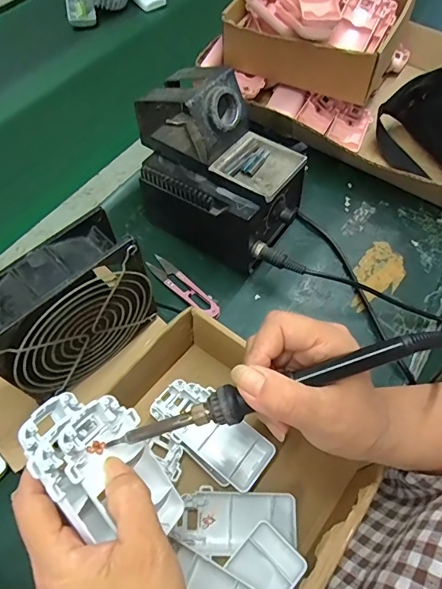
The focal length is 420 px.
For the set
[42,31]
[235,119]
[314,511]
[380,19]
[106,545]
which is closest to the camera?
[106,545]

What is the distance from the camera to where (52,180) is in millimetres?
857

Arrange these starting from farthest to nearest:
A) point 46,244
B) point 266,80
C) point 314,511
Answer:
1. point 266,80
2. point 314,511
3. point 46,244

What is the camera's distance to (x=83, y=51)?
0.74m

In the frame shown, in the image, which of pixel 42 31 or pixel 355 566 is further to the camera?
pixel 42 31

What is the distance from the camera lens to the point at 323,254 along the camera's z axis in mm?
489

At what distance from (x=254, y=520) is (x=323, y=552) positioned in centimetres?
7.3

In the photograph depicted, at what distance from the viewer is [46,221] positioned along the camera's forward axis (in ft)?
1.62

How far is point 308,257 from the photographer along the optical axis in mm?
493

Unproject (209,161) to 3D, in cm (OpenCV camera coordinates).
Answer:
(-1.1, -12.7, 40.2)

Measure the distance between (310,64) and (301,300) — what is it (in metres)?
0.31

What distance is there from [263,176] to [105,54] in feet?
1.73

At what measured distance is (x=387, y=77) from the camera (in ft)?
2.17

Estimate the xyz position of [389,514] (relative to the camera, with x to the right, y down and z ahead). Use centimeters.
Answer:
(13.2, 17.2, 33.2)

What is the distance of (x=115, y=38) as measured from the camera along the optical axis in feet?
2.47

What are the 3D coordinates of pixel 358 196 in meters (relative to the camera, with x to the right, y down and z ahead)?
(0.174, -0.124, 0.534)

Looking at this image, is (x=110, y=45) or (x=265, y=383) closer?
(x=265, y=383)

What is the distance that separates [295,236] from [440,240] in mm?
174

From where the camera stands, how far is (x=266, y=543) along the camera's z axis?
0.33 meters

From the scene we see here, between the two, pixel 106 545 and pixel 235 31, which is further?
pixel 235 31

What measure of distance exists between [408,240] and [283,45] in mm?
291

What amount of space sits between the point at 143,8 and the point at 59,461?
807mm

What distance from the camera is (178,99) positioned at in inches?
14.79
